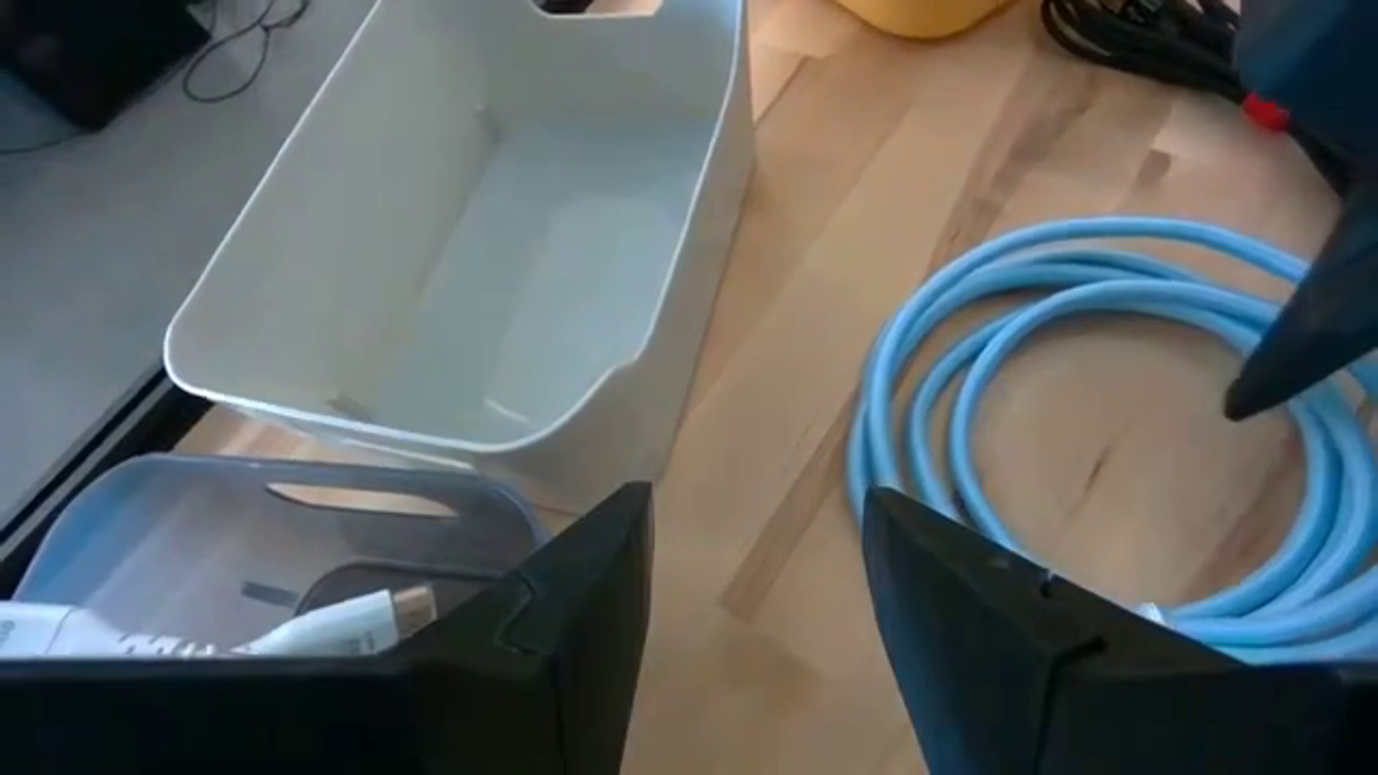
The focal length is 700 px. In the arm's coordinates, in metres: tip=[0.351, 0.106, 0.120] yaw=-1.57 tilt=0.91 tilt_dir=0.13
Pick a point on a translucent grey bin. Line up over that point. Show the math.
Translucent grey bin: at (184, 550)
Going straight down, the gripper lands at: (795, 655)
Gap right in the picture ≈ -0.161 m
Gap up in the picture ≈ 0.021 m
Picture right, in the arm's axes = (cos(yaw), sin(yaw)) = (cos(-1.57), sin(-1.57)) = (0.001, -1.000)
Picture up, in the arm's axes = (-sin(yaw), cos(yaw)) = (1.000, 0.001)
Move = gap right × picture right + gap up × picture up = -0.161 × (0.001, -1.000) + 0.021 × (1.000, 0.001) = (0.021, 0.161) m
Goal = tip + move = (0.351, 0.106) + (0.021, 0.161) = (0.372, 0.267) m
Distance to move = √(0.021² + 0.161²) = 0.162 m
Lined up before moving (within 0.02 m)? 0.162 ≥ 0.02, so no
